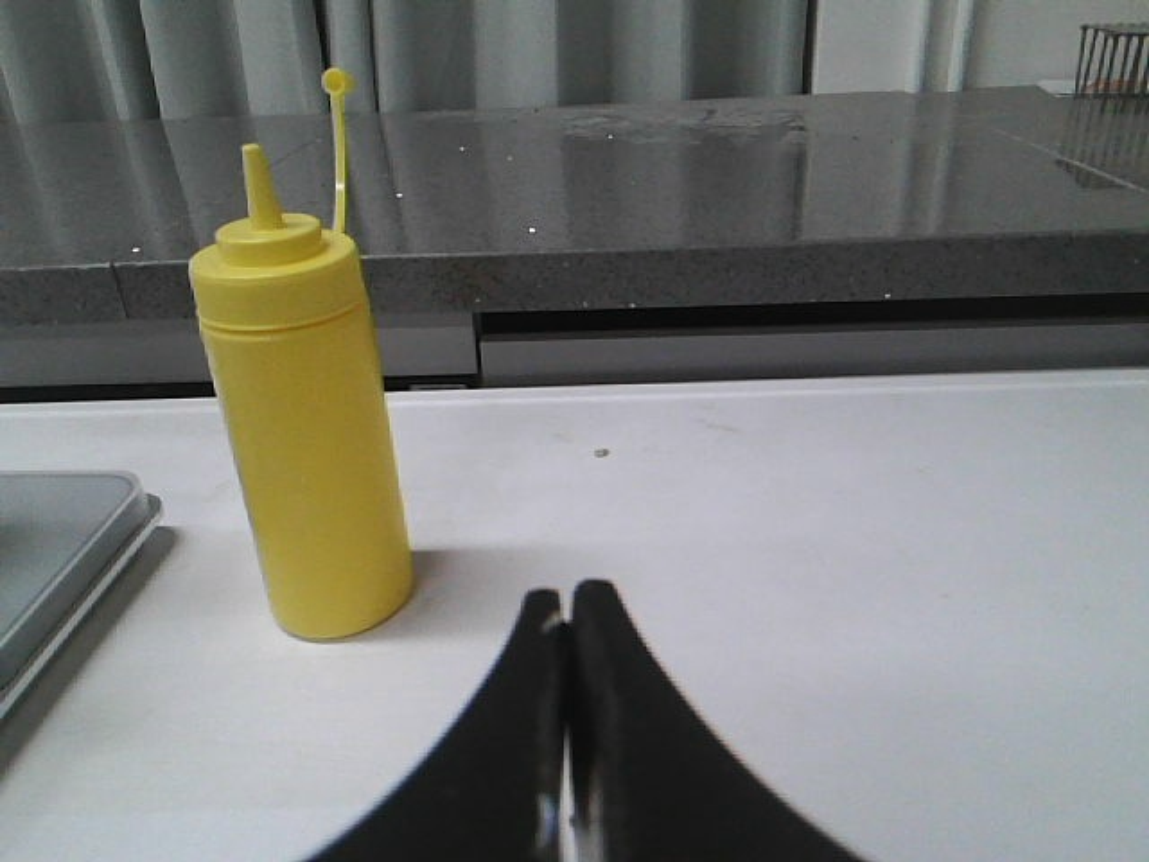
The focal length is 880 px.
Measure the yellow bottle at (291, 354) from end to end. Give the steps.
Physical span ≈ 19.5 cm
Opposite edges: (248, 144), (350, 633)
Span in pixels = √((350 − 248)² + (633 − 144)²) = 500 px
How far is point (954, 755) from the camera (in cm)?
30.2
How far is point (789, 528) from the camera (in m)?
0.424
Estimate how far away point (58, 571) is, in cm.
36.3
